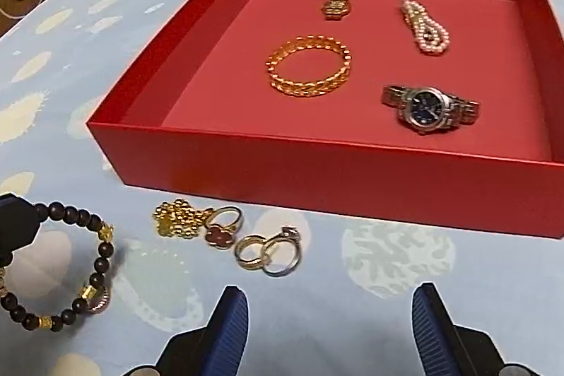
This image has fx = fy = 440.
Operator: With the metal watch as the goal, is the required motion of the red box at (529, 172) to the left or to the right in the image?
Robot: left
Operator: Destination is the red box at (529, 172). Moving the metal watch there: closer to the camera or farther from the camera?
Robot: closer
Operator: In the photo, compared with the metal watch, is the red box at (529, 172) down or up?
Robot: down
